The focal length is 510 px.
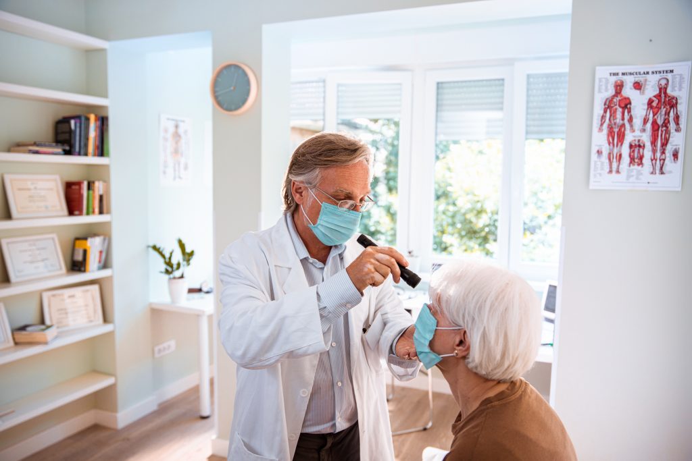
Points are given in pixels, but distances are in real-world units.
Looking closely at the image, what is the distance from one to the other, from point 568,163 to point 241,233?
1690 mm

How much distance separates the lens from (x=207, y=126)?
4.13 m

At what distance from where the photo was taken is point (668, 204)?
2.07 meters

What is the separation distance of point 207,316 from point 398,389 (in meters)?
1.63

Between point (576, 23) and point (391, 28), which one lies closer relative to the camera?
point (576, 23)

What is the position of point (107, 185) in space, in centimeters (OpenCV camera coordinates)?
(-150, -28, 319)

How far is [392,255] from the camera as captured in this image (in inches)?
49.1

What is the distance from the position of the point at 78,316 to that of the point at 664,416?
3168 mm

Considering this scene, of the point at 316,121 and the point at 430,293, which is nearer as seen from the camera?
the point at 430,293

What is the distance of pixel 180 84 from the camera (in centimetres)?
383

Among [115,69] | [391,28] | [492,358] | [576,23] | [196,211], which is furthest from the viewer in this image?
[196,211]

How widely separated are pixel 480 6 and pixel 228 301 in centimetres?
180

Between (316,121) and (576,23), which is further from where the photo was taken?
(316,121)

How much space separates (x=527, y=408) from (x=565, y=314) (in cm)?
126

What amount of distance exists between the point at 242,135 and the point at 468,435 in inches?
83.2

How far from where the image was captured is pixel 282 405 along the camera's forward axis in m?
1.40

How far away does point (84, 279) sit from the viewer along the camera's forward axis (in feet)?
9.99

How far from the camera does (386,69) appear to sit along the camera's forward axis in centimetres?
403

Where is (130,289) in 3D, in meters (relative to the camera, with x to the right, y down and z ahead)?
(-1.43, 0.39, 3.38)

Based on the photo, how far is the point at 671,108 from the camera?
2.05 m

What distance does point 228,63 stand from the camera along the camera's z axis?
2760 mm

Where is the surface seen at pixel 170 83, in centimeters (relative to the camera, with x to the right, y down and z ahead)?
(-129, -108, 374)

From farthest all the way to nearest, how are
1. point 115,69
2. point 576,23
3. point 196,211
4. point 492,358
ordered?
point 196,211, point 115,69, point 576,23, point 492,358
